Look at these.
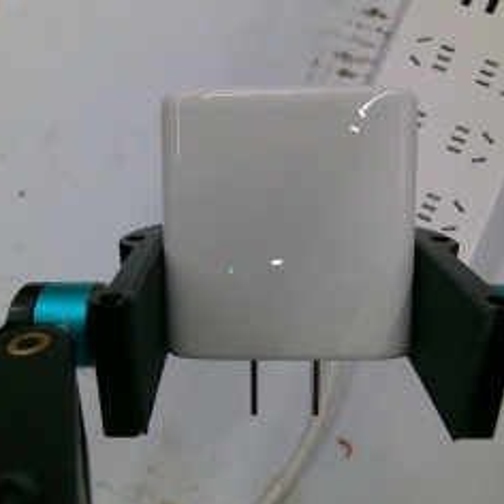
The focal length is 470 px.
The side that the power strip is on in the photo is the right.
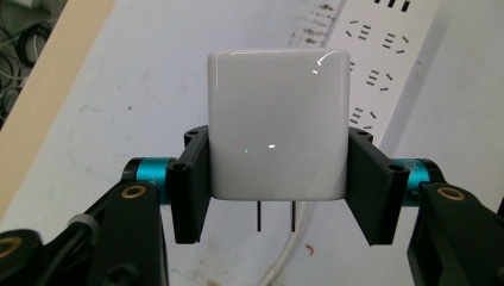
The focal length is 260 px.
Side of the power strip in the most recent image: right.
